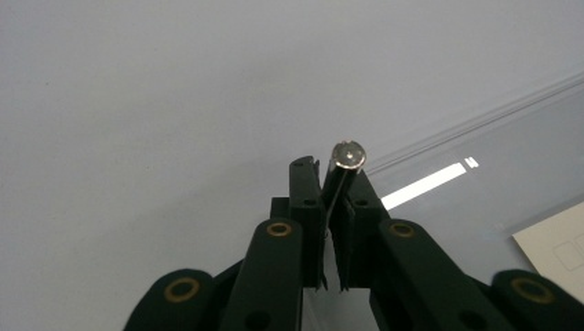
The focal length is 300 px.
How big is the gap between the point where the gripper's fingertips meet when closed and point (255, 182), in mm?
30

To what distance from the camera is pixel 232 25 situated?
0.556 feet

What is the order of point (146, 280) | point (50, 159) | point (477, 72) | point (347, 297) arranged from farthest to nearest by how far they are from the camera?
point (477, 72) → point (50, 159) → point (146, 280) → point (347, 297)

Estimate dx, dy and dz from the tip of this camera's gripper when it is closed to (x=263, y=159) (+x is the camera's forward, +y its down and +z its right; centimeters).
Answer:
(2.0, -0.9, -2.3)

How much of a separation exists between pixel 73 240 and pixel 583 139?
227mm

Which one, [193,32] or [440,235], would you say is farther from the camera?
[193,32]

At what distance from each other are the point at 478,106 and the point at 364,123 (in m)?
0.059

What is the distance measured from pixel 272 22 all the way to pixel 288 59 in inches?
1.19

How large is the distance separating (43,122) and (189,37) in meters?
0.083

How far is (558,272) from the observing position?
3.89 inches

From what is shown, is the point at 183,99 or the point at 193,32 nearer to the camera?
the point at 183,99

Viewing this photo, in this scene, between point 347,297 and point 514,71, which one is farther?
point 514,71

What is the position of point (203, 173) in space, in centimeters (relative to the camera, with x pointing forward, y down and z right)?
(13.0, 0.4, -3.8)

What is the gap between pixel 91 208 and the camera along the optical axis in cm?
12.2

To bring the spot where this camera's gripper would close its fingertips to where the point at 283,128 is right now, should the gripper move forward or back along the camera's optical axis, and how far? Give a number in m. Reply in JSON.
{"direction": "forward", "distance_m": 0.027}

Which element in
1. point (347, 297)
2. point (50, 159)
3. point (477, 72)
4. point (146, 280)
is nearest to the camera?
point (347, 297)

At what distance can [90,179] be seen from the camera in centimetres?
12.8

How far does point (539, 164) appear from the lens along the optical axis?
13.3 centimetres

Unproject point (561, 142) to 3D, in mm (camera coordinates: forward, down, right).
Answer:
(138, -10, 126)

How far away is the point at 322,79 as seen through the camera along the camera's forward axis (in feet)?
0.501

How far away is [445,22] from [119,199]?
0.195m

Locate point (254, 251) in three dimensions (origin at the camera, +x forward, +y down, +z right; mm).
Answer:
(64, 19, -8)

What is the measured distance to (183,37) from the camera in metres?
0.165

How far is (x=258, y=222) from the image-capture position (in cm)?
11.9

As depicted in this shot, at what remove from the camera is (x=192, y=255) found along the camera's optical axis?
0.115m

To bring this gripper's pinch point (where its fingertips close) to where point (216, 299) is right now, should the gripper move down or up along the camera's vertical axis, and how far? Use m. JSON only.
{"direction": "down", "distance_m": 0.020}

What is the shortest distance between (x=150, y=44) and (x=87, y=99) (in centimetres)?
4.4
